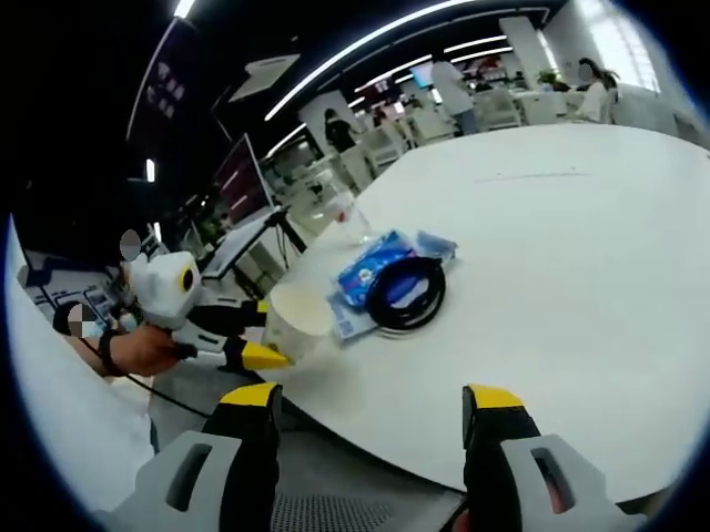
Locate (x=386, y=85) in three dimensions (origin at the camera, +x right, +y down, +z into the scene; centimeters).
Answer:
(32.2, -288.1, 267.9)

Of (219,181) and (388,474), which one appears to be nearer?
(388,474)

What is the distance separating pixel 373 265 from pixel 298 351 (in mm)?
197

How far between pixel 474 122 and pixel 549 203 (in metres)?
2.639

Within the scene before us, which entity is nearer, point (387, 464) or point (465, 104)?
point (387, 464)

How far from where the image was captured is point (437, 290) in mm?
281

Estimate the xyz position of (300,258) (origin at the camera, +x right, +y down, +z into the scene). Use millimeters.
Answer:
(-182, -49, 639)

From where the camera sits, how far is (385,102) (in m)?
2.865

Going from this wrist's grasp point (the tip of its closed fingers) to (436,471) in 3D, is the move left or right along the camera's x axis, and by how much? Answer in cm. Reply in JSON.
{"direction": "right", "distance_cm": 5.0}

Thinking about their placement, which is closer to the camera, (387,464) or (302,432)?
(387,464)

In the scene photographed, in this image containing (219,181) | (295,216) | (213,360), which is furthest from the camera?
(295,216)

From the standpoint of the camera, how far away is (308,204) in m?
4.386

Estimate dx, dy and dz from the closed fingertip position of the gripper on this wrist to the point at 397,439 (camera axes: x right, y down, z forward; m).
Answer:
(0.020, 0.101, 0.056)

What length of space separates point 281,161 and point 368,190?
4629mm

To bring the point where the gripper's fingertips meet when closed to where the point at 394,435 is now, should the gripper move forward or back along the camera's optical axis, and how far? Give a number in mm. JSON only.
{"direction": "forward", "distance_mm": 61}

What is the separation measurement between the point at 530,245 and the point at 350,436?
33.7cm

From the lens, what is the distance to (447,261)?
31.5 centimetres

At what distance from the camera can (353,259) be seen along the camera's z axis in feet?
1.589

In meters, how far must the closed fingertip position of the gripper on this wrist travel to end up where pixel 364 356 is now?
0.164

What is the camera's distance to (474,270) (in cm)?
29.9

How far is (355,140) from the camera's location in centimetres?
301.4

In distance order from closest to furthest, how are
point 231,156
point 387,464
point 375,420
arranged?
point 387,464 < point 375,420 < point 231,156

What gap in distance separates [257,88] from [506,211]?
3668 mm

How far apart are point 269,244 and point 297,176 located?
9.806ft

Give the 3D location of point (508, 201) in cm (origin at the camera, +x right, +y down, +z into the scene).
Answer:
(27.5, -14.5, 37.5)

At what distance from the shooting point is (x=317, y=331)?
21.5 centimetres

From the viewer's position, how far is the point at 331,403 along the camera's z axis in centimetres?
25.0
